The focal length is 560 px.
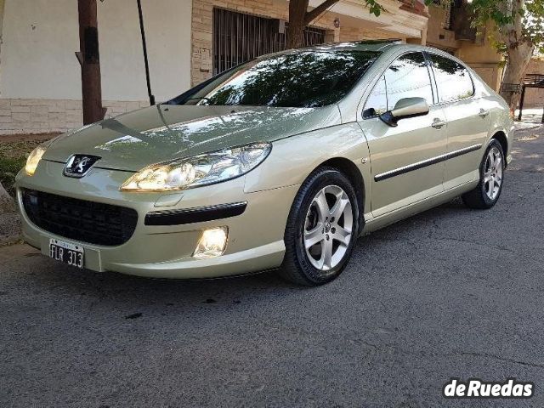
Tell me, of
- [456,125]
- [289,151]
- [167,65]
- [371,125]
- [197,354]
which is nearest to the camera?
[197,354]

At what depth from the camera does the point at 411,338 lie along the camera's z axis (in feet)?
9.37

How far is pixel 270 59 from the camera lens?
15.3 ft

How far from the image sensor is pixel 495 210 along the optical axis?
568cm

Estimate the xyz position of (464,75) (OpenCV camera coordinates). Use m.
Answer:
(1.81, -1.21, 5.24)

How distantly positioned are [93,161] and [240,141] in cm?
82

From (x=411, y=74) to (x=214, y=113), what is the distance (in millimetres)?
1677

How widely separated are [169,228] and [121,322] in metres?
0.60

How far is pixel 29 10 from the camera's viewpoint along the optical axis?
815 cm

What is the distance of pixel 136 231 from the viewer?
2.87m

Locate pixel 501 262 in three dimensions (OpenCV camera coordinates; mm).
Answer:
(1681, 426, 4086)

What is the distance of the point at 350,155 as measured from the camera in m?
3.59

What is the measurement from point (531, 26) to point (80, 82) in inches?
501

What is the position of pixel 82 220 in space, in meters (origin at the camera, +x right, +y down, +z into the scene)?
(-1.04, 0.09, 3.06)

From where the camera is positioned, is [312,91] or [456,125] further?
[456,125]

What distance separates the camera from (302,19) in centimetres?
752

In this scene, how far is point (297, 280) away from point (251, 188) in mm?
769

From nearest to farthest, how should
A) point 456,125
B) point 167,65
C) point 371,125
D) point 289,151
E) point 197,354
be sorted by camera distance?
point 197,354, point 289,151, point 371,125, point 456,125, point 167,65

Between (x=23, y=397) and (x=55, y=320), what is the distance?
2.44 feet

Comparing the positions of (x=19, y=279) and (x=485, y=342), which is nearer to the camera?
(x=485, y=342)

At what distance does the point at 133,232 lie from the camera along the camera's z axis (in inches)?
114

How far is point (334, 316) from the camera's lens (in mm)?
3105

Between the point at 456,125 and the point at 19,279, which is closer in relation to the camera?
the point at 19,279
